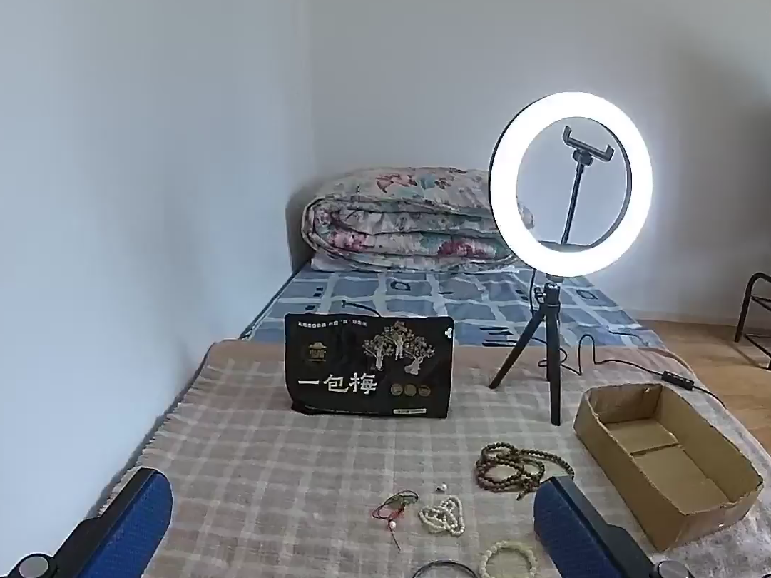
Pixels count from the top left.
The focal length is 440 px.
viewer distance to the black snack bag: 62 centimetres
farther of the cardboard box at (681, 478) and the tripod: the tripod
the black snack bag width across: 14 centimetres
object length the black snack bag: 24 centimetres
